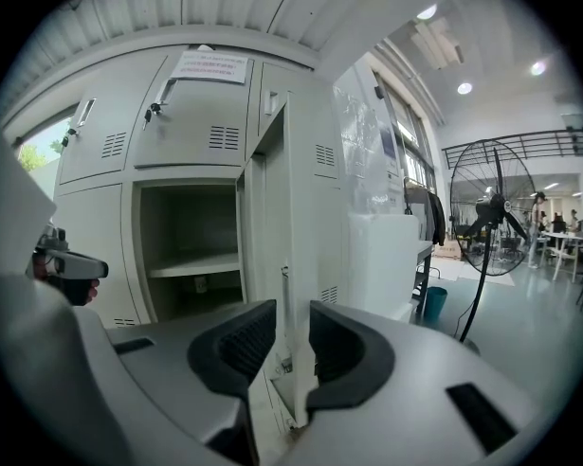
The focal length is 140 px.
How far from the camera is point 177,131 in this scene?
0.769 feet

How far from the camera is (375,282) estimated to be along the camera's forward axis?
1.541 ft

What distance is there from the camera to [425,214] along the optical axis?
136.2 centimetres

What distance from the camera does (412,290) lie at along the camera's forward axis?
2.182ft

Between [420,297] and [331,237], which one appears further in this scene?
[420,297]

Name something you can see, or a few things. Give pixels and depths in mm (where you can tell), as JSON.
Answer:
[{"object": "locker door", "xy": [295, 184], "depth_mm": 107}, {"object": "shelf", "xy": [195, 266]}]

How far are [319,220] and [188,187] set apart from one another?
36.7 centimetres

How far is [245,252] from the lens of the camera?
1.011 ft

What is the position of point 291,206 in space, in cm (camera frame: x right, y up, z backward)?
(0.0, 2.0, -10.7)

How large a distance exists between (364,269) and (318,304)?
1.422 feet

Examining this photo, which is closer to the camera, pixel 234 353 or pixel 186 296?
pixel 234 353

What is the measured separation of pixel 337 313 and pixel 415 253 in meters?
0.857

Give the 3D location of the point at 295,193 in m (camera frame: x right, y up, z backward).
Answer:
(0.003, 0.030, -0.107)

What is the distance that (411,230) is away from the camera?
0.592 meters

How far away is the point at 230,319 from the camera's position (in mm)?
69

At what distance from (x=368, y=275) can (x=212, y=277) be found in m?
0.673

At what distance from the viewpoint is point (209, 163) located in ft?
0.912

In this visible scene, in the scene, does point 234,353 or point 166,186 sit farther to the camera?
point 166,186
